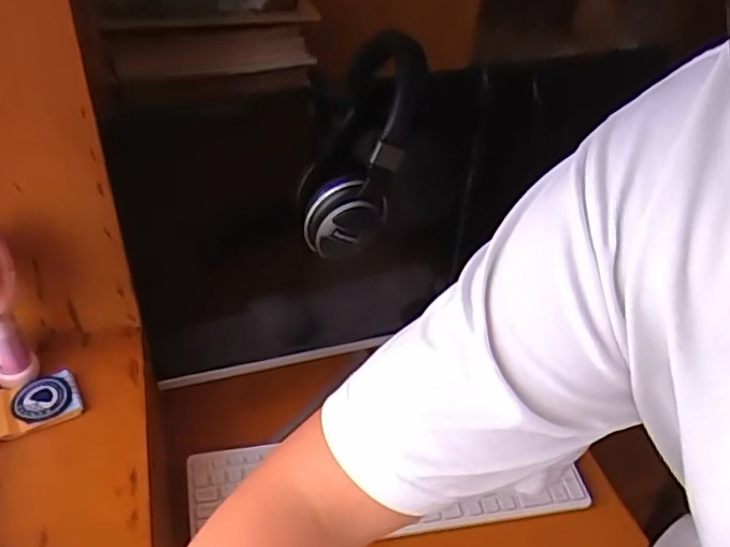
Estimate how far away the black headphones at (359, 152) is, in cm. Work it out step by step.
Edge pixels: (391, 28), (320, 257)
Actual size ≈ 22.7 cm
Size in pixels = √((391 − 320)² + (257 − 28)²) = 240 px
Focal length ≈ 650 px
Distance = focal length × actual size ÷ size in pixels = 650 × 22.7 ÷ 240 = 61.5 cm
